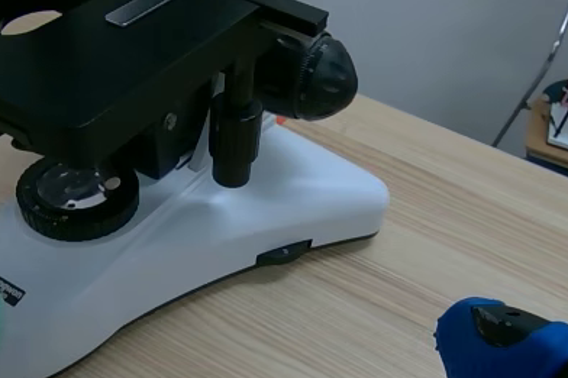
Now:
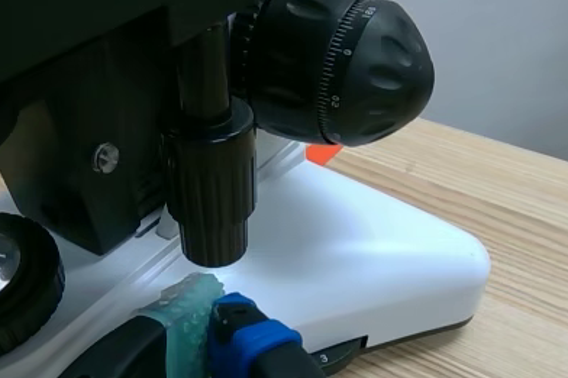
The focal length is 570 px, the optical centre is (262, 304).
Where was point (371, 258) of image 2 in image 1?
[316, 190]
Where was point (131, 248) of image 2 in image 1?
[174, 176]
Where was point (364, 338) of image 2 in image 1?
[309, 241]
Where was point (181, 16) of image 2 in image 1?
[239, 62]
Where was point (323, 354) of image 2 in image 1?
[285, 248]
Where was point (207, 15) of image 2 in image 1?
[249, 59]
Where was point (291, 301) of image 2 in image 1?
[268, 214]
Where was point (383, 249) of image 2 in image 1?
[323, 185]
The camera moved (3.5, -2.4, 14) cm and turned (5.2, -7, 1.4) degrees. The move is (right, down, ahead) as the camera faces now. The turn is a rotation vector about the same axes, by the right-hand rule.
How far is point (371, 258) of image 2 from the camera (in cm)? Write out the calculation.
In image 1: (316, 190)
Lens distortion: small
Without the rotation = (316, 190) rotated by (-5.2, 7, -1.4) degrees = (384, 239)
Shift in y = 239 - 258 = -19 px
Pixels from centre = 239 - 304 = -65 px
Depth = (focal length * move down - pixels from centre * move ahead) / shift = (570 * (-2.4) - (-65) * 14) / (-19) = (-1368 - (-910)) / (-19) = -458 / (-19) = 24.1 cm
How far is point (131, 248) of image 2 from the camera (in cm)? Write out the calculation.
In image 1: (174, 176)
Lens distortion: small
Without the rotation = (174, 176) rotated by (-5.2, 7, -1.4) degrees = (243, 232)
Shift in x = 243 - 131 = 112 px
Pixels from centre = 243 - 262 = -19 px
Depth = (focal length * move right - pixels from centre * move ahead) / shift = (570 * 3.5 - (-19) * 14) / 112 = (1995 - (-266)) / 112 = 2261 / 112 = 20.2 cm
